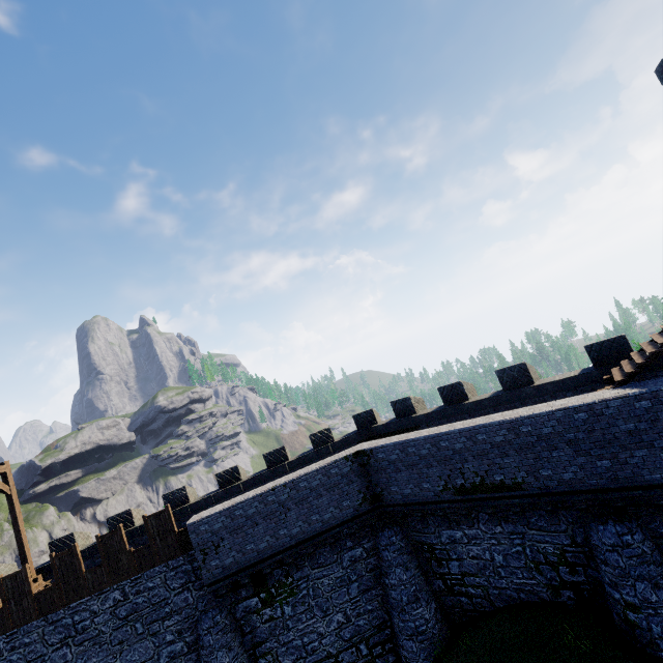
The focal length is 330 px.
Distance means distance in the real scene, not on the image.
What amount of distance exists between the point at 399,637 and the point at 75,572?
45.7 ft

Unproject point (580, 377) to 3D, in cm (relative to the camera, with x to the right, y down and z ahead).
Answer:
(1005, 186, 1337)

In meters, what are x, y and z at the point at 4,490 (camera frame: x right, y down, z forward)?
(-16.28, 7.92, 16.52)

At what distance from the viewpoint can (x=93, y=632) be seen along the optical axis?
13812 mm

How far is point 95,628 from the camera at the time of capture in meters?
13.8

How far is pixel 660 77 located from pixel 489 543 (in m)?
19.5

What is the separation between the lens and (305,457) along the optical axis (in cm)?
1919

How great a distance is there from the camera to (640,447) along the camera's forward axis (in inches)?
373

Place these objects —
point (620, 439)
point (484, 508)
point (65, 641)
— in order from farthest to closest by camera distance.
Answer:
point (65, 641) > point (484, 508) > point (620, 439)

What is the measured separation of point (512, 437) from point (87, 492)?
9824 centimetres

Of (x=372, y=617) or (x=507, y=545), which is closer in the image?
(x=507, y=545)

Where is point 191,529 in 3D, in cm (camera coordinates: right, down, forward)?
(-608, 860, 1437)

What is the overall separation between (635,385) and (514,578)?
8.37m

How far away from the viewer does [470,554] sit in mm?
13344

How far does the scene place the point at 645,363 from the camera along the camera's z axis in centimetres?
987

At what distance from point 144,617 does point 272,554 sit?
5917 mm

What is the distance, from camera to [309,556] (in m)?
14.9

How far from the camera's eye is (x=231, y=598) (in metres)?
14.5

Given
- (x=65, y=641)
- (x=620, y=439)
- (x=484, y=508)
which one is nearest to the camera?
(x=620, y=439)

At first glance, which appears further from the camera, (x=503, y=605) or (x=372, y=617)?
(x=372, y=617)

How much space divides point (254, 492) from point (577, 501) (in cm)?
1240

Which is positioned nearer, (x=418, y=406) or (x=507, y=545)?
(x=507, y=545)

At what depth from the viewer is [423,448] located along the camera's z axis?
13492 millimetres
